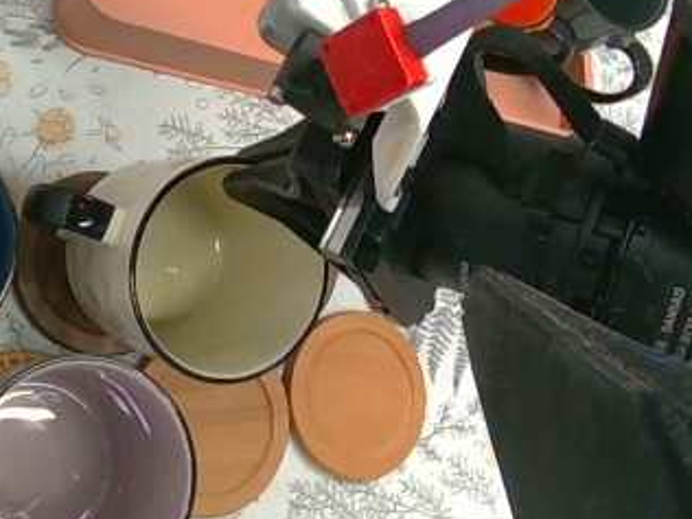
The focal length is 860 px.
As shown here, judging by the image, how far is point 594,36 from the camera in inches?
19.80

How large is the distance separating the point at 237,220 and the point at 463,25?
0.720 ft

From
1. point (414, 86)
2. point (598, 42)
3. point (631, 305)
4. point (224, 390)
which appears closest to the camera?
point (414, 86)

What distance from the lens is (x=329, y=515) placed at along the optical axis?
467 millimetres

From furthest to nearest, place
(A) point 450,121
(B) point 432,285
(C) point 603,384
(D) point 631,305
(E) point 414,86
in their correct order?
(B) point 432,285 > (A) point 450,121 > (D) point 631,305 > (E) point 414,86 > (C) point 603,384

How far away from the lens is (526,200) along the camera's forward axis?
250 millimetres

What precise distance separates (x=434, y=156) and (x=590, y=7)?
0.269m

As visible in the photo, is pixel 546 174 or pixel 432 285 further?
pixel 432 285

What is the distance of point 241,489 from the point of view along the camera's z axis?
0.434m

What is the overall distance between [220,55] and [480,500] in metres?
0.296

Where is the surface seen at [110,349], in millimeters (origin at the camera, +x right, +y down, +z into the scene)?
(-112, 43, 403)

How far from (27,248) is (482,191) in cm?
22.8

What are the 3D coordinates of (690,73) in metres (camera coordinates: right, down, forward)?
(0.075, -0.041, 0.197)

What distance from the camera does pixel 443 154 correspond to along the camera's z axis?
26.0cm

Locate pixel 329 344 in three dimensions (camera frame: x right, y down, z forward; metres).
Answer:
(-0.010, 0.046, 0.474)

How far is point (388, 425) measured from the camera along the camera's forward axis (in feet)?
1.603

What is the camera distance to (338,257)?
243mm

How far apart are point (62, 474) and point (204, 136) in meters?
0.187

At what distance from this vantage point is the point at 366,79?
0.179 meters

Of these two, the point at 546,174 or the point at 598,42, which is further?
the point at 598,42

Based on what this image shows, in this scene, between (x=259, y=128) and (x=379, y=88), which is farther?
(x=259, y=128)

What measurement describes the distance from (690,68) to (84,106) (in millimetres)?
305

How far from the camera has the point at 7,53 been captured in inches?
15.64
